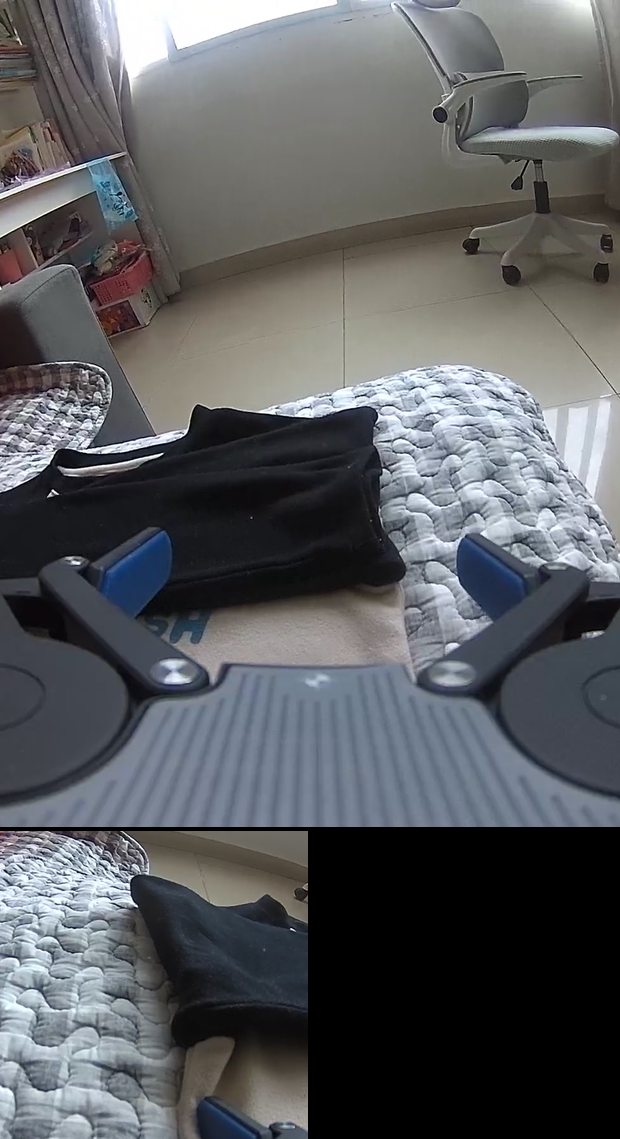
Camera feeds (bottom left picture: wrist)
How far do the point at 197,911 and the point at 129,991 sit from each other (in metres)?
0.080

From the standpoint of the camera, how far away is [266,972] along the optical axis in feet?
0.759

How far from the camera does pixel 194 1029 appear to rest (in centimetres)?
17.1

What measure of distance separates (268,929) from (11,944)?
178mm

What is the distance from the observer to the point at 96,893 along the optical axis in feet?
1.003

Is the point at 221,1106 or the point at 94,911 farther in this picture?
the point at 94,911

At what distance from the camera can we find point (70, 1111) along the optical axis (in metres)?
0.138

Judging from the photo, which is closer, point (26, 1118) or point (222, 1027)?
point (26, 1118)

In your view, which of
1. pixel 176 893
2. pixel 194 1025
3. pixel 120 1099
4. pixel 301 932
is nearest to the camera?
pixel 120 1099

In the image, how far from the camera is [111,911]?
0.268 m

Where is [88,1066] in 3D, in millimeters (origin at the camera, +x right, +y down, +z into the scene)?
(-26, 33, 158)

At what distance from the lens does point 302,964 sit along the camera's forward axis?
255 mm

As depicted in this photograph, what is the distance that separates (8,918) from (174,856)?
180.7cm

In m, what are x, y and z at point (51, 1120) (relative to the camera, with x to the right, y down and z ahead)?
(-0.035, 0.048, 0.133)

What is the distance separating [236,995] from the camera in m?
0.176

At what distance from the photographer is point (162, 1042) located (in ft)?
0.589

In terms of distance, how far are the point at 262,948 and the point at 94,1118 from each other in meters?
0.166

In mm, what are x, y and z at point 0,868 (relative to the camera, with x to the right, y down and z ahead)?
(-134, -107, 333)

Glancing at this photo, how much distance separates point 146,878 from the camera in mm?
269

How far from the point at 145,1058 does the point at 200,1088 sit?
0.093 ft

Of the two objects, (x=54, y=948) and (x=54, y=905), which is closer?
(x=54, y=948)

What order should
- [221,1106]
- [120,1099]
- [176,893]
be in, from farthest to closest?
[176,893] > [120,1099] > [221,1106]

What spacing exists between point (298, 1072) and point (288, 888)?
1.936 m
